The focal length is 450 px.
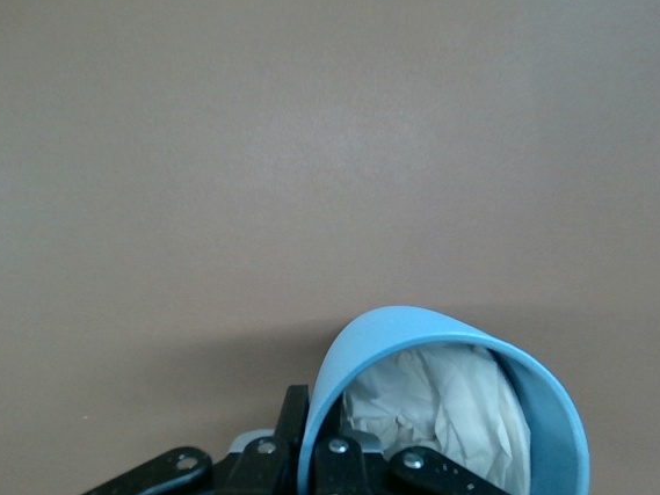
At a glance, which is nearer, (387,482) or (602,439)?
(387,482)

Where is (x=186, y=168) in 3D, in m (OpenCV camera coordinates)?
(-0.076, -0.042, 0.239)

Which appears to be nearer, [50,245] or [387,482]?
[387,482]

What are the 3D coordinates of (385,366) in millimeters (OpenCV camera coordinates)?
(19, 41, 154)

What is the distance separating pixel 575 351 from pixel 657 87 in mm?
146

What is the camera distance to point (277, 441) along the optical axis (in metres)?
0.122

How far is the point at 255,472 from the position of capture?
108 millimetres

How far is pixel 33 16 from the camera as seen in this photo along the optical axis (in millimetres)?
241

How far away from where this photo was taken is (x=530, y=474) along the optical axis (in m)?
0.136

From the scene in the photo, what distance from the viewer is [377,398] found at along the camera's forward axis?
0.151 metres

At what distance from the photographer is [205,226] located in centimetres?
23.9

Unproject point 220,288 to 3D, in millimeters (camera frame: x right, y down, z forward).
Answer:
(-57, 21, 239)

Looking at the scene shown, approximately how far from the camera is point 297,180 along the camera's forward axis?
0.777 feet

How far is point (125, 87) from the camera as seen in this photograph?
240 mm

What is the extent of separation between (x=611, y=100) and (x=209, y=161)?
21.5cm

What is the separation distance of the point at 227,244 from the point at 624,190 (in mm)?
211

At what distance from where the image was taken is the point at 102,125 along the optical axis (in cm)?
24.0

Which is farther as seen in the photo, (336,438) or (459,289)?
(459,289)

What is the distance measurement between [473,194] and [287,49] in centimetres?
12.5

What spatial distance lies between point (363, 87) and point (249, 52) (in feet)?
0.206

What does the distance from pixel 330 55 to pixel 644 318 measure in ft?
0.709
